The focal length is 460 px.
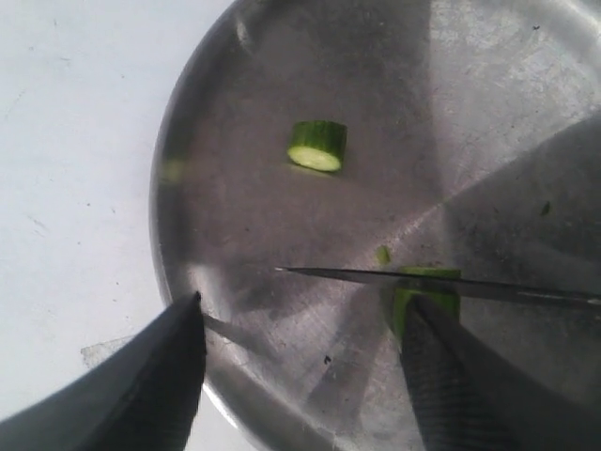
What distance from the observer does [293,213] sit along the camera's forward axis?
0.20 m

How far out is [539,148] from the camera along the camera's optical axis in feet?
0.66

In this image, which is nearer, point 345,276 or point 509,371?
point 509,371

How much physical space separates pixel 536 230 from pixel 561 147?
38 millimetres

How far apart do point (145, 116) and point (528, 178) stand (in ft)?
0.58

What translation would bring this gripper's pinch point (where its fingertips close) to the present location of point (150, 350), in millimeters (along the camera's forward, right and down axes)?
(-32, -29, -4)

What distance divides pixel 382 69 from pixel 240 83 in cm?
6.2

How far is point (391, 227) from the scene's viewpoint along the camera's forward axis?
0.20 m

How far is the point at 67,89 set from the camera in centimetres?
22.5

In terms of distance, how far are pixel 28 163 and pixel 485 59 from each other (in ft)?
0.69

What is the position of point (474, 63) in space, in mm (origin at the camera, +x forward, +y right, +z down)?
(201, 76, -61)

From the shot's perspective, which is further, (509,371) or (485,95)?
(485,95)

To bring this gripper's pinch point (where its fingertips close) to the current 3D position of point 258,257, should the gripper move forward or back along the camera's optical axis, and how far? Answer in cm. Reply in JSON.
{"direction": "forward", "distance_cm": 7.2}

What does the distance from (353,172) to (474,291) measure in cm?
6.9

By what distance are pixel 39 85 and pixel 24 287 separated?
0.10 meters

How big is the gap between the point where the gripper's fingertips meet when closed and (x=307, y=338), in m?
0.07

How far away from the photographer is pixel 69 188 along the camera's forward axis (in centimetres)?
21.6

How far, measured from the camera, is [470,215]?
196mm

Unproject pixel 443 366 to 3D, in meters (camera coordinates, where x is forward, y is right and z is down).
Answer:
(0.092, 0.029, 0.032)

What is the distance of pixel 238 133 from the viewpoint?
0.646 ft

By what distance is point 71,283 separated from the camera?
0.21 m

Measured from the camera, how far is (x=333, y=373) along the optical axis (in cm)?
18.9

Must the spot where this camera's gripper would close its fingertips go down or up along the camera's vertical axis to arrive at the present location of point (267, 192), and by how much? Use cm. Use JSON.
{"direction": "up", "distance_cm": 3.7}

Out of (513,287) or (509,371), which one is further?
(513,287)

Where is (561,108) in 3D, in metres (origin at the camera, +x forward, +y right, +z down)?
(0.201, 0.113, -0.041)
